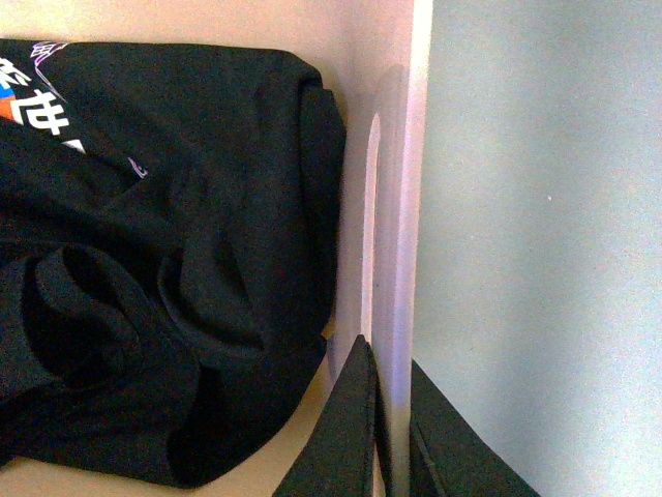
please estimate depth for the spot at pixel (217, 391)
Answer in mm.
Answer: 248 millimetres
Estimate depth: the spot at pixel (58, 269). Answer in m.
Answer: 0.234 metres
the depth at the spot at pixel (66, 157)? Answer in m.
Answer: 0.255 metres
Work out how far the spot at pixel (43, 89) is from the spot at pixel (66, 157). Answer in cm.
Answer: 4.1 centimetres
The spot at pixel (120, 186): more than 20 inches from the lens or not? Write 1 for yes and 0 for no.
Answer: 0
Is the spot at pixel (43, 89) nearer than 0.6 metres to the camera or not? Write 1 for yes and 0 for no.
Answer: 1
